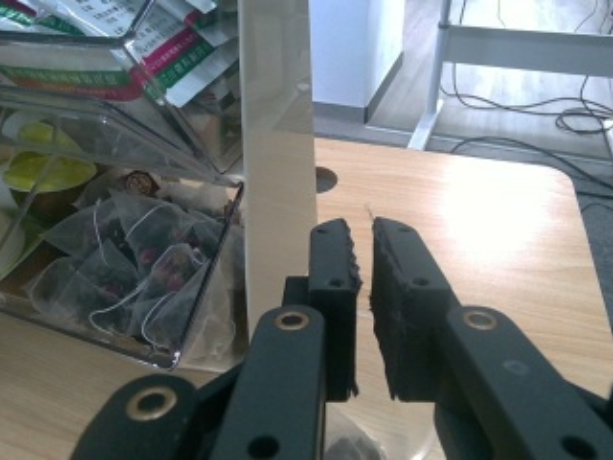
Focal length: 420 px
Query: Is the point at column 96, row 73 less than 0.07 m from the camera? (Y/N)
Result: N
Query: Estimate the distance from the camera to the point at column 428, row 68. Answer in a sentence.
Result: The image puts the point at column 428, row 68 at a depth of 2.41 m.
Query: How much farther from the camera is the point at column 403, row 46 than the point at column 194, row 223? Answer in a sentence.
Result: The difference in camera distance, the point at column 403, row 46 minus the point at column 194, row 223, is 2.35 m.
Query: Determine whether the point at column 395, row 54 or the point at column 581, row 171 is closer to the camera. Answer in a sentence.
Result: Of the point at column 395, row 54 and the point at column 581, row 171, the shallower in depth is the point at column 581, row 171.
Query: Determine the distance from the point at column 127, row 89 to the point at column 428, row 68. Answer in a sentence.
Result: distance from the point at column 127, row 89 to the point at column 428, row 68 is roughly 2.55 m
